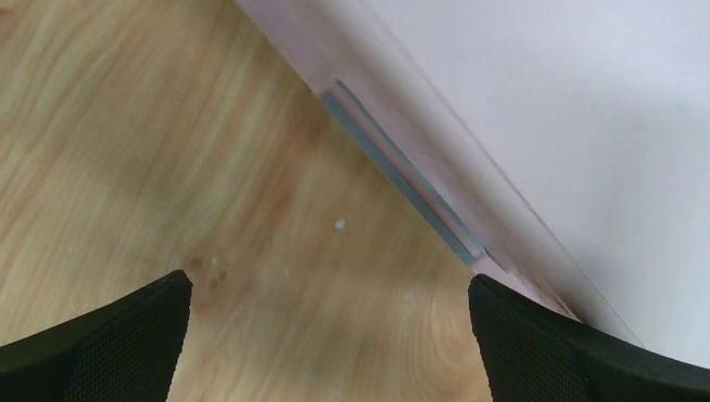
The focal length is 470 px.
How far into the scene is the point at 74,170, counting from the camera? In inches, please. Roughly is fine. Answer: 7
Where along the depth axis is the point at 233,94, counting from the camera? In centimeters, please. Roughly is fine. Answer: 16
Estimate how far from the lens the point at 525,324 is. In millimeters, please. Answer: 108
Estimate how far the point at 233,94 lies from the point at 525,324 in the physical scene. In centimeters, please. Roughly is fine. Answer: 12
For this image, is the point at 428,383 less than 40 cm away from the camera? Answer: yep
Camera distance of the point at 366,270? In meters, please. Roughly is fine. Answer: 0.18
